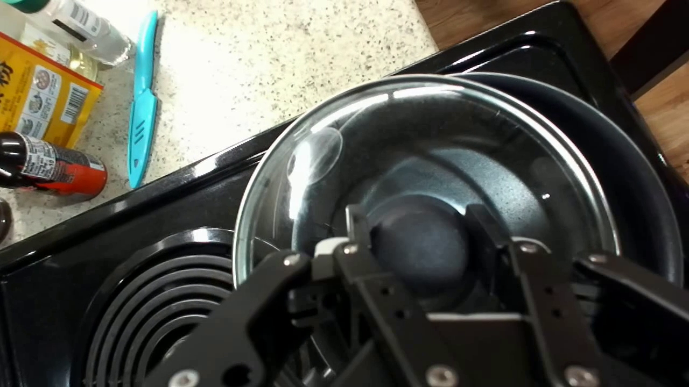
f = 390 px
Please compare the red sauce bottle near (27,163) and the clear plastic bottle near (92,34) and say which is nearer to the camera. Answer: red sauce bottle
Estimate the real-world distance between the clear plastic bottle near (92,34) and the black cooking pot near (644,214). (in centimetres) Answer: 48.0
